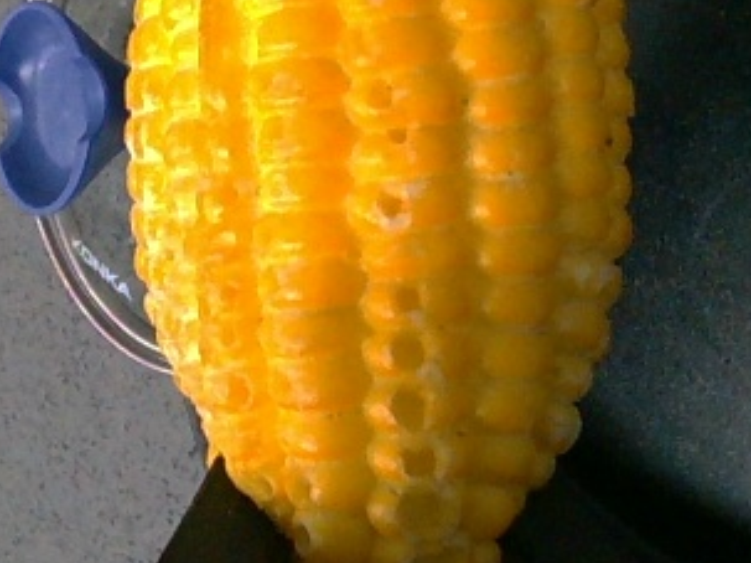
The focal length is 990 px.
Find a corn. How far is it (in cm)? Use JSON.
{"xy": [382, 93], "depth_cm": 7.4}
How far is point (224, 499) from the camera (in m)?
0.08
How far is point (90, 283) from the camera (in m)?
0.35
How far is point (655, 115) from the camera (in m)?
0.19
